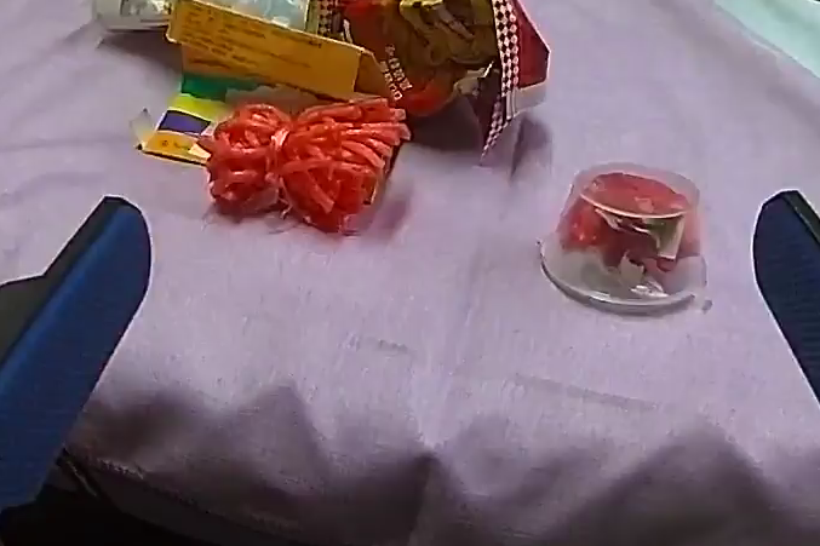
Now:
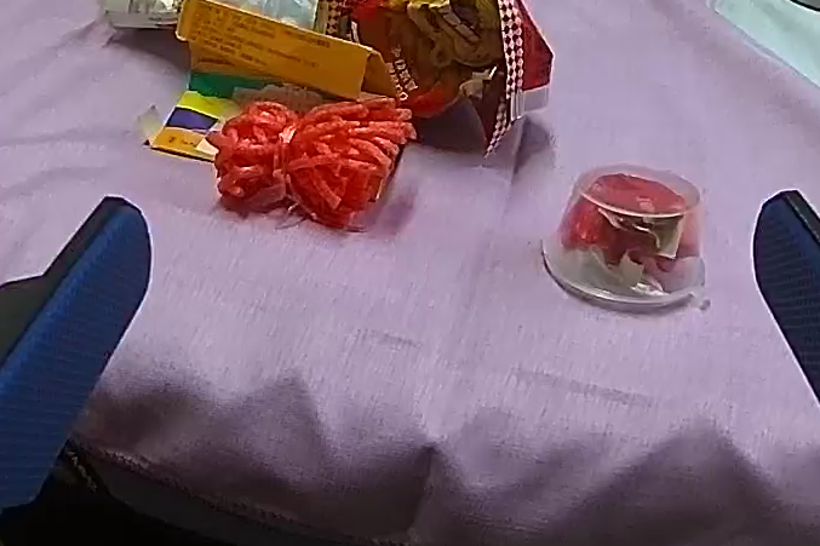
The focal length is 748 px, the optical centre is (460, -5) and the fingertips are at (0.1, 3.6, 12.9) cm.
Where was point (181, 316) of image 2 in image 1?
[175, 325]
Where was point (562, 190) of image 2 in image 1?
[560, 190]
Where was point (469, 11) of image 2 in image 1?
[463, 8]
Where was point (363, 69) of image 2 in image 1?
[356, 69]
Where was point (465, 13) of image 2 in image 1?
[459, 10]
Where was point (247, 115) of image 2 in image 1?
[239, 118]
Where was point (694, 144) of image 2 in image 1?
[693, 140]
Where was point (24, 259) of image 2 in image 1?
[19, 265]
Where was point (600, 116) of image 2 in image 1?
[597, 113]
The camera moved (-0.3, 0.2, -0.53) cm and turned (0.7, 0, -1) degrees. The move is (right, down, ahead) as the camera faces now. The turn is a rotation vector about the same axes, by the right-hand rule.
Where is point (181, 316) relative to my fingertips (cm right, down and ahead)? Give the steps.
Same point in image 1: (175, 325)
Lens distortion: too large to triangulate
Depth: about 20.2 cm
Right of the camera: about -8.5 cm
Down from the camera: about 9.8 cm
Offset = (right, down, depth) - fingertips = (-8.5, 9.8, 20.2) - (0.1, 3.6, 12.9) = (-8.6, 6.2, 7.3) cm
Would the fingertips close on that exact spot? no
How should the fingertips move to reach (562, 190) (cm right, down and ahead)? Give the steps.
Same point in image 1: (560, 190)
Lens distortion: too large to triangulate
Depth: about 27.6 cm
Right of the camera: about 3.9 cm
Down from the camera: about 7.4 cm
Offset = (right, down, depth) - fingertips = (3.9, 7.4, 27.6) - (0.1, 3.6, 12.9) = (3.8, 3.8, 14.7) cm
Would the fingertips close on that exact spot? no
